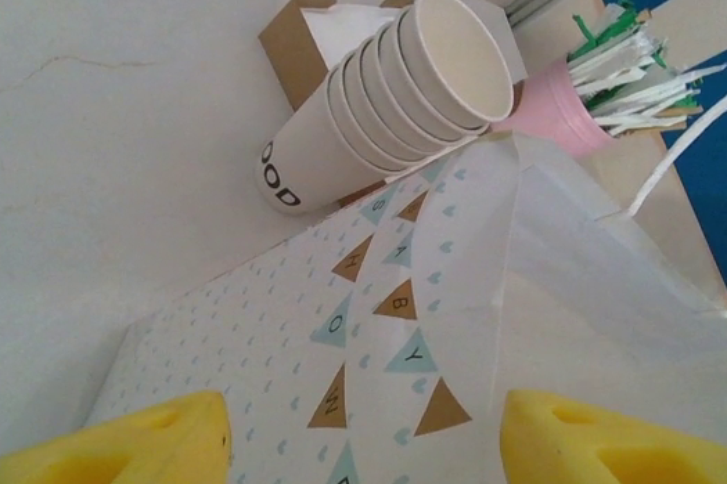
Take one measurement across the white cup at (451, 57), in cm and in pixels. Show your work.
True span ≈ 8.1 cm
Endpoints: (414, 4), (497, 121)
Span in pixels = √((497 - 414)² + (121 - 4)²) = 143 px
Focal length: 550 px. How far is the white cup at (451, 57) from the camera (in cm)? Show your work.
Depth = focal length × true span / span in pixels = 550 × 8.1 / 143 = 31.2 cm
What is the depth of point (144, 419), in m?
0.08
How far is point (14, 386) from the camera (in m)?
0.27
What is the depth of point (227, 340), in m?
0.20
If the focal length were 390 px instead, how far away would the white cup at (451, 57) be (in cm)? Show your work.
Depth = focal length × true span / span in pixels = 390 × 8.1 / 143 = 22.1 cm
